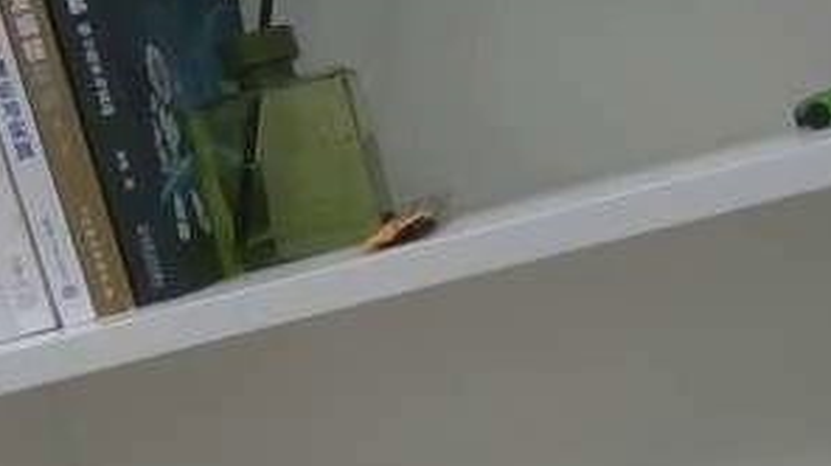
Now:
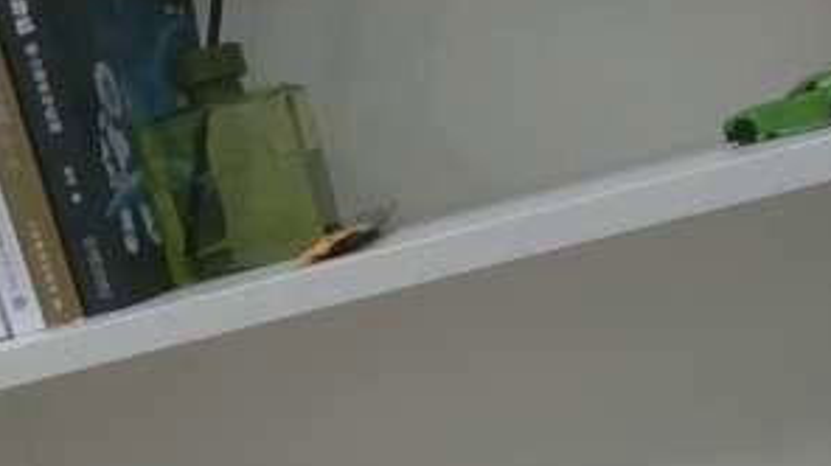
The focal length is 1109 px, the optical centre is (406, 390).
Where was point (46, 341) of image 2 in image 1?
[96, 331]
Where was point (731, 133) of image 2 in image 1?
[802, 117]
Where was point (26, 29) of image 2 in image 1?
[79, 8]
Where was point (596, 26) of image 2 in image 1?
[651, 11]
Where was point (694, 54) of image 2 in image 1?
[751, 40]
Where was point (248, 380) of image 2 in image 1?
[290, 374]
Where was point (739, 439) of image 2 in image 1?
[793, 434]
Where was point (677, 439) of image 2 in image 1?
[730, 434]
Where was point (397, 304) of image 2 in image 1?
[444, 296]
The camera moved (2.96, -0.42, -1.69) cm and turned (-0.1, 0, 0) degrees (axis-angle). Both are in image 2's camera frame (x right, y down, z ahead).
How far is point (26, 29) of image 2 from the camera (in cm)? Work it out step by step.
Match in image 1: (79, 8)
Lens distortion: small
With the camera's turn undone = (79, 8) rotated by (0.1, 0, 0) degrees = (79, 6)
Disparity in x = 79 - 26 = 53 px
Pixels from centre = 79 - 406 = -327 px
Depth = (focal length · move right - pixels from centre · move ahead) / disparity = (1109 · 2.96 - (-327) · (-1.69)) / 53 = (3282.64 - 552.63) / 53 = 2730.01 / 53 = 51.5 cm
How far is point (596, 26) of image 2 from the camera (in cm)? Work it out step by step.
Match in image 1: (651, 11)
Lens distortion: small
With the camera's turn undone = (651, 11) rotated by (0.1, 0, 0) degrees = (651, 9)
Disparity in x = 651 - 596 = 55 px
Pixels from centre = 651 - 406 = 245 px
Depth = (focal length · move right - pixels from centre · move ahead) / disparity = (1109 · 2.96 - 245 · (-1.69)) / 55 = (3282.64 - (-414.05)) / 55 = 3696.69 / 55 = 67.2 cm
